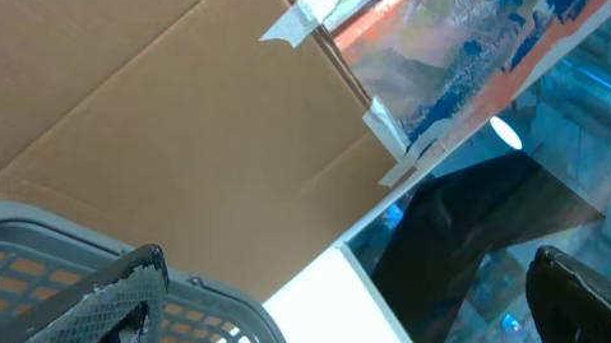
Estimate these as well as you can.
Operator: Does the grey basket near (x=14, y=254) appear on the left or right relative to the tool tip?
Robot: left
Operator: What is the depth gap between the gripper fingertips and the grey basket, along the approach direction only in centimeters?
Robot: 20.0cm
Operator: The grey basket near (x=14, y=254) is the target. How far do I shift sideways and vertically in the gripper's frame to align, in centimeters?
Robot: 28.9cm to the left, 18.9cm down
